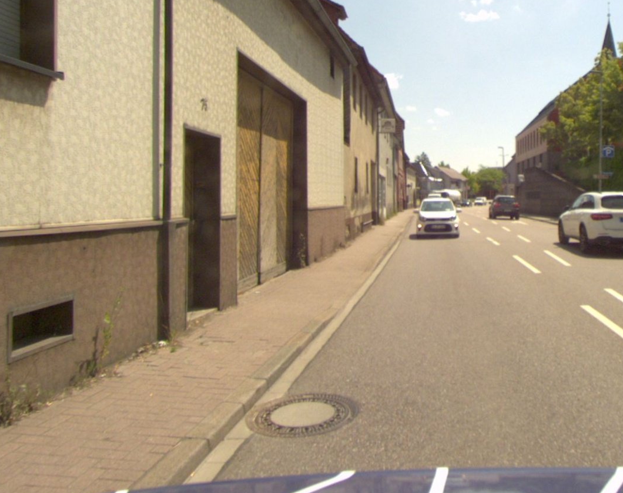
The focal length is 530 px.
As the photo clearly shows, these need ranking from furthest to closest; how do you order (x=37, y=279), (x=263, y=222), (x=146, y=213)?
(x=263, y=222), (x=146, y=213), (x=37, y=279)

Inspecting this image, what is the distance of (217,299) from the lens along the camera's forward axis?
23.3 ft

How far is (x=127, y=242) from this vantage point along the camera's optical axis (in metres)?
5.28

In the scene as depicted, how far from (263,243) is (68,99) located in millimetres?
5556

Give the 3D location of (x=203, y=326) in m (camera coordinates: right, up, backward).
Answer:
(-1.14, -0.90, -6.88)

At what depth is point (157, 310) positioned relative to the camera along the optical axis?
5626 millimetres

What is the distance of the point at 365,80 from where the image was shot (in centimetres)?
1919

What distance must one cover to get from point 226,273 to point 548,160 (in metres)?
47.4

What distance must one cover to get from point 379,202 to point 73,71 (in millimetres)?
22747

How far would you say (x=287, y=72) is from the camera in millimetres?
9779

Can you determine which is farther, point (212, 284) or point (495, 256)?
point (495, 256)

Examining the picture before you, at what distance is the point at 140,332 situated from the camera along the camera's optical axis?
541cm

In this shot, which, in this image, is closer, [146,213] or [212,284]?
[146,213]

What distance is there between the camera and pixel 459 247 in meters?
17.6

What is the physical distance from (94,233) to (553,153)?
42.6m

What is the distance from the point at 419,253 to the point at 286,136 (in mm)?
6169

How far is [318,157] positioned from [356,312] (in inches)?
203

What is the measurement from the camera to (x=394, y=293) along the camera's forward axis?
30.5 feet

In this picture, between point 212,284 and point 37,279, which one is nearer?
point 37,279

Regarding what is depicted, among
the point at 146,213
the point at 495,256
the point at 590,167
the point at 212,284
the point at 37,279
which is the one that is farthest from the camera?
the point at 590,167

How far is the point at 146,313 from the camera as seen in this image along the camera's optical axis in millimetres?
5522

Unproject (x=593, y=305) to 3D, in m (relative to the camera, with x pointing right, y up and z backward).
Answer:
(4.40, -0.95, -7.68)

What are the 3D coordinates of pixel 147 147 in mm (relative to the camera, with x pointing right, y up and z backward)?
(-1432, 945, -5478)
